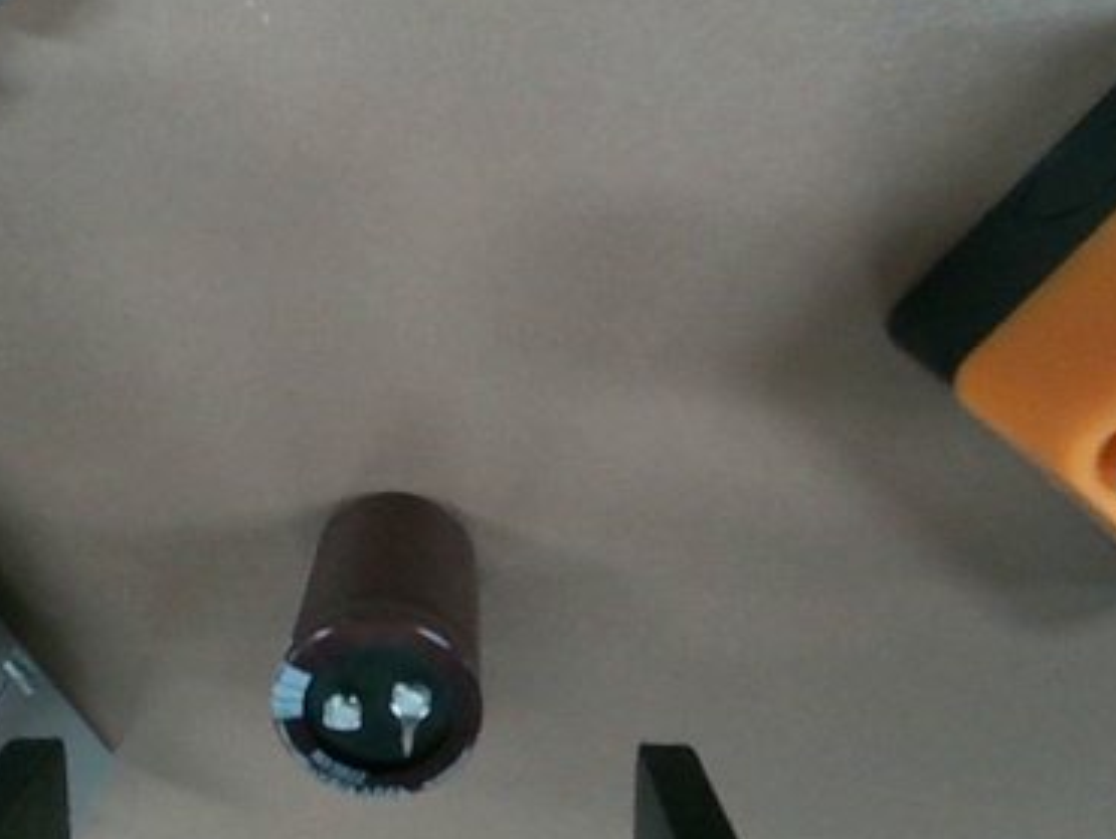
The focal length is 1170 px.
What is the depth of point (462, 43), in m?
0.180
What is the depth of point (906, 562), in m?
0.203
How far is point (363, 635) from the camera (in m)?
0.160
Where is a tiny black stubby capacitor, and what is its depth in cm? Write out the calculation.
Pixel: (375, 689)
Edges: (291, 644), (475, 644)
Apparent span = 475 − 291 = 184 px
Physical span ≈ 2.5 cm
Distance = focal length × physical span / apparent span = 1170 × 2.5 / 184 = 15.9 cm
